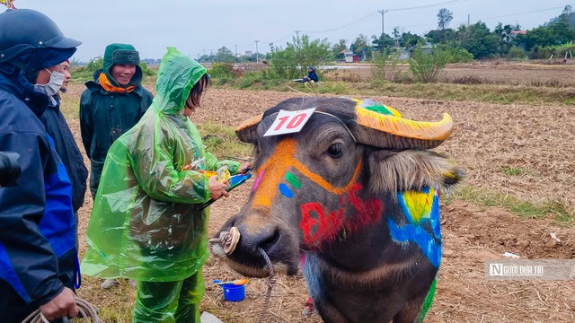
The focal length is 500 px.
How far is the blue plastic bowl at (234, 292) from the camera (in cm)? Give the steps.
Opposite edges: (222, 292), (245, 292)
True span ≈ 18.5 cm
Span in the image = 245 − 222 = 23 px
Depth = focal length × true span / span in the image = 500 × 18.5 / 23 = 402.2 cm
